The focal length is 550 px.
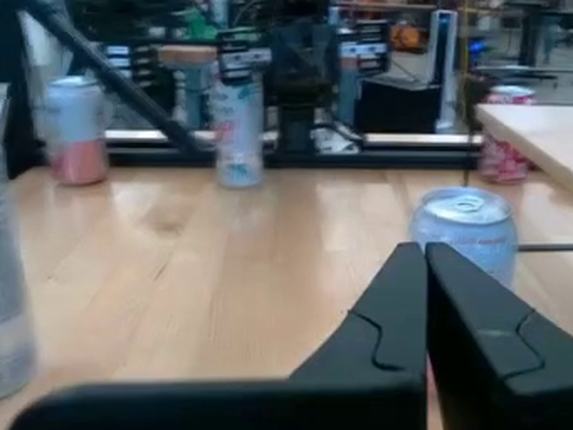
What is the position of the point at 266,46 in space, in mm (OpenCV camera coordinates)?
(-22, -190, 617)

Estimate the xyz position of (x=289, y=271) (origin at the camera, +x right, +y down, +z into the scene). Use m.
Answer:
(0.005, 0.050, 0.496)

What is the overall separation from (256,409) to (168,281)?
1.501ft

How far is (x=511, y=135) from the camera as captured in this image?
1.285ft

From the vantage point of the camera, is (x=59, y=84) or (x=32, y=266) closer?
(x=32, y=266)

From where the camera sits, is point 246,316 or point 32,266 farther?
point 32,266

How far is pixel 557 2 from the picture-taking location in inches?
119.55

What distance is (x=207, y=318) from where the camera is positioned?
42.9cm

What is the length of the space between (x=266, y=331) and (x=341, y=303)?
0.223 ft

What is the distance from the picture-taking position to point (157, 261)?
0.518 m

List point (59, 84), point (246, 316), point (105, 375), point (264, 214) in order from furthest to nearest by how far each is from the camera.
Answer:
point (59, 84) > point (264, 214) > point (246, 316) > point (105, 375)

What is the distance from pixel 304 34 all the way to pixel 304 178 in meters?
0.213

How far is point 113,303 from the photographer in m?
0.454

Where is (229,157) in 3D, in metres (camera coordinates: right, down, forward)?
(-0.066, -0.070, 0.669)

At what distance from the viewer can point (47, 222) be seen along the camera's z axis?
1.981ft

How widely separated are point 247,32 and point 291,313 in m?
0.331

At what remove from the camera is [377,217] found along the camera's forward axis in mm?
603

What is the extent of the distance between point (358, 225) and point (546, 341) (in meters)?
0.521

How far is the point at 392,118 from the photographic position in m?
2.768

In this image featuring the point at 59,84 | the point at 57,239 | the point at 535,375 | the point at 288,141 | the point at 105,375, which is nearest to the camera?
the point at 535,375

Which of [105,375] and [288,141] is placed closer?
[105,375]

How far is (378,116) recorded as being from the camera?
9.087 feet

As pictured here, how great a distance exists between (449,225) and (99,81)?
22.04 inches
